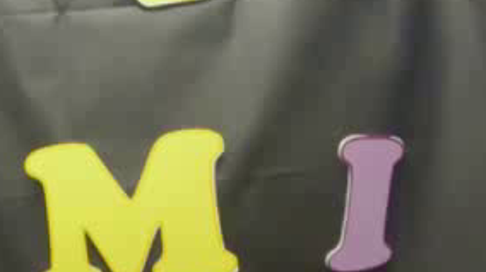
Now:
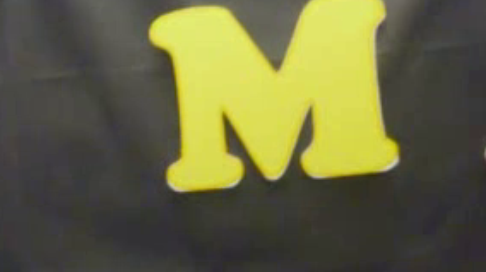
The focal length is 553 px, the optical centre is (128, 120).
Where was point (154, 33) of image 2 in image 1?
[29, 165]
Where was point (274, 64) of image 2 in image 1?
[128, 192]
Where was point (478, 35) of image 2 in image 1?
[313, 159]
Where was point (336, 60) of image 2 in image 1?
[181, 188]
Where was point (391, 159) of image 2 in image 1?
[231, 269]
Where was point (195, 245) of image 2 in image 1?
out of view
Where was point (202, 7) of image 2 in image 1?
[69, 144]
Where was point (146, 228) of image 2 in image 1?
out of view
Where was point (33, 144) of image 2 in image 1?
out of view
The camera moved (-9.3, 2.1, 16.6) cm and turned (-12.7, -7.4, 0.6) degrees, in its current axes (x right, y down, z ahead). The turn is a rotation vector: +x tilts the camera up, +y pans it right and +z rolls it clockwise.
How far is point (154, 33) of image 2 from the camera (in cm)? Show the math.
Same point in image 1: (29, 165)
Lens distortion: too large to triangulate
Depth by eye ~ 84.1 cm
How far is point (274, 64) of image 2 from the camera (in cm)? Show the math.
Same point in image 1: (128, 192)
Lens distortion: too large to triangulate
Depth by eye ~ 80.3 cm
